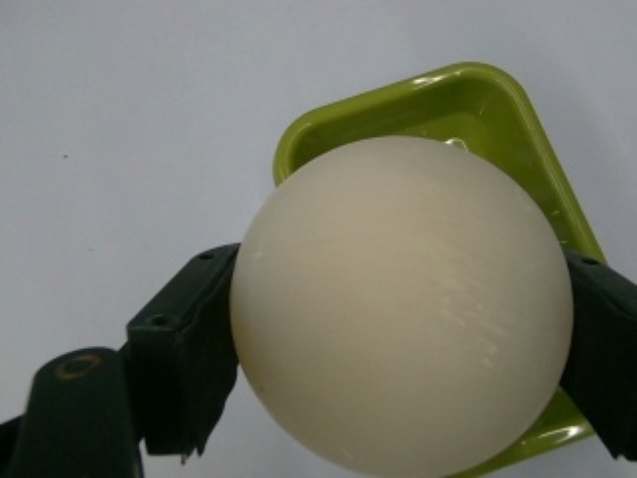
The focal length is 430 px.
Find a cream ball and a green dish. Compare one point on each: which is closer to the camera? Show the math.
Cream ball: at (403, 283), depth ≈ 7.0 cm
Green dish: at (460, 104), depth ≈ 16.5 cm
Comparison: 7.0 < 16.5
Answer: cream ball
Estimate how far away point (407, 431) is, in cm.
7.1
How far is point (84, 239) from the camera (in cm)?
18.5
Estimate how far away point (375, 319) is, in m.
0.070
